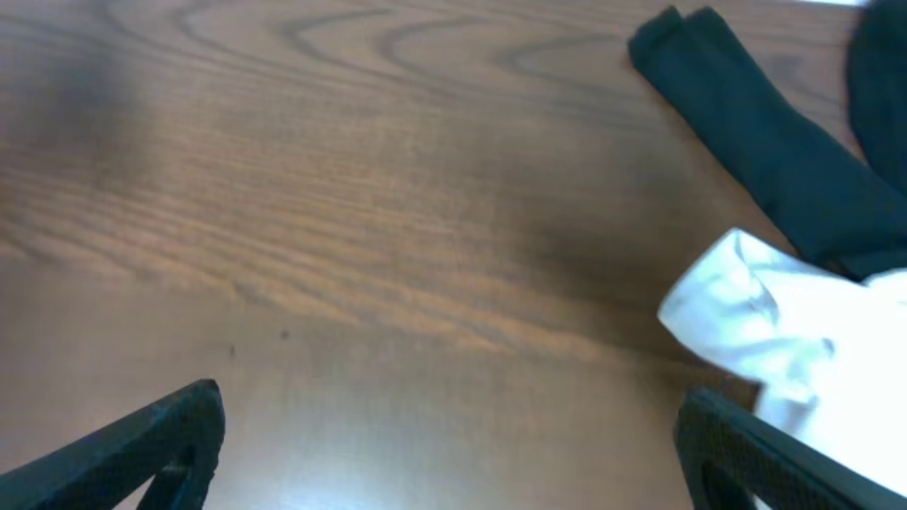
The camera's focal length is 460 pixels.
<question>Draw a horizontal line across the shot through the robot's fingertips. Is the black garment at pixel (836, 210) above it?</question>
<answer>Yes</answer>
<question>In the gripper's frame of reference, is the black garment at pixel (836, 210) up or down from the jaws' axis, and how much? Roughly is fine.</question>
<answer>3 cm down</answer>
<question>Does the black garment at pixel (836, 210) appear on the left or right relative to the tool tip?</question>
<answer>Right</answer>
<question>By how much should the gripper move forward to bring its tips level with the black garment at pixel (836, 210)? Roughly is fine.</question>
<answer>22 cm</answer>
